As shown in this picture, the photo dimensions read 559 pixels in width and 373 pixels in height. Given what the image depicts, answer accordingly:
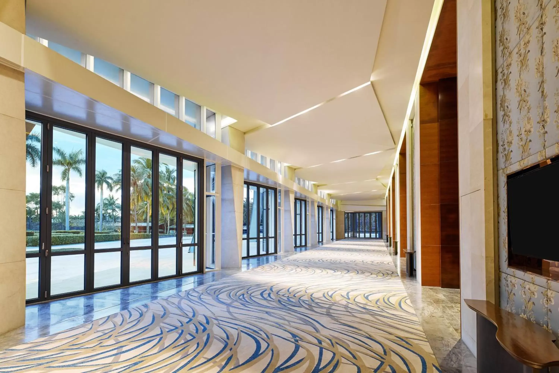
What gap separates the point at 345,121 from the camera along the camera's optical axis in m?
10.6

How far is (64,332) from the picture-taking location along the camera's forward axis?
4.40 metres

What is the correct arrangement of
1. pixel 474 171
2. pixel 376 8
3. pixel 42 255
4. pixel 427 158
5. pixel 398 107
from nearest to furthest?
1. pixel 474 171
2. pixel 376 8
3. pixel 42 255
4. pixel 427 158
5. pixel 398 107

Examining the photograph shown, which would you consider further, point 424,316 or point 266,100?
point 266,100

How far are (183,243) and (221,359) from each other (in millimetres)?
6257

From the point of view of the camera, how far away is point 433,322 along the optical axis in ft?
15.9

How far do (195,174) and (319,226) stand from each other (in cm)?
1968

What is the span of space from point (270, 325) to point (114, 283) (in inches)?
168

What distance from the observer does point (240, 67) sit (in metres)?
6.80

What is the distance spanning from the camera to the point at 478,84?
338cm

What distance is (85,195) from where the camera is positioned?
6.97 meters

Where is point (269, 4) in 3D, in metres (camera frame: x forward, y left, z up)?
(4.96, 0.13, 2.42)

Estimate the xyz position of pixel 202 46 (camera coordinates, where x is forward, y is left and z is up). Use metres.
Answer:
(5.95, 1.23, 2.23)

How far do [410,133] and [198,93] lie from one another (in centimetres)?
565

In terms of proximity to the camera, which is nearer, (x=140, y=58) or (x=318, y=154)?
(x=140, y=58)

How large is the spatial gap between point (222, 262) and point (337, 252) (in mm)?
7278

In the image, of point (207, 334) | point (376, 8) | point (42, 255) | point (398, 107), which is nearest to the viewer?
point (207, 334)

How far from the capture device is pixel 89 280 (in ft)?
22.8

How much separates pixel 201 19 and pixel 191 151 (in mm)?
4535

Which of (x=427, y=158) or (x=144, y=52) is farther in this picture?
(x=427, y=158)

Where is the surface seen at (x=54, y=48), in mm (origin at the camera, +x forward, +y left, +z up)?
(5977, 3601, 2211)

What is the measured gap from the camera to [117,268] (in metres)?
7.62

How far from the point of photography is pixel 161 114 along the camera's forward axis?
7.38 meters
